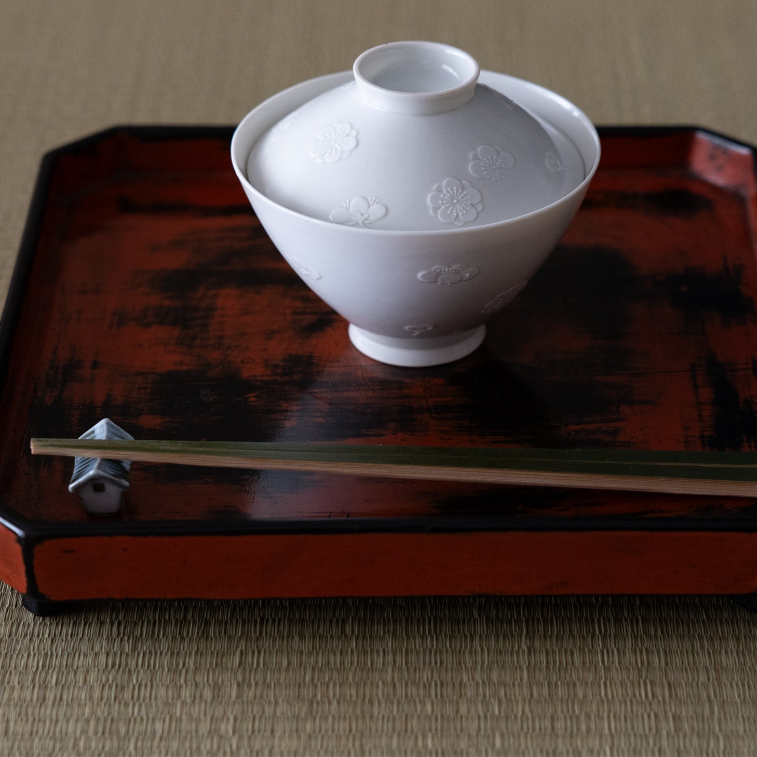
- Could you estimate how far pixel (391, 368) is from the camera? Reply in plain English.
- It's 642 mm away.
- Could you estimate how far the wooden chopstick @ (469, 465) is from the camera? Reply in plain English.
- It's 580 mm away.
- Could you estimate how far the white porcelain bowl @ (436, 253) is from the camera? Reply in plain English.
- It's 575 mm away.
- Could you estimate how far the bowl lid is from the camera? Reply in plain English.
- It's 583 mm away.
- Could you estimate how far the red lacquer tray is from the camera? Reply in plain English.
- It's 642 mm away.
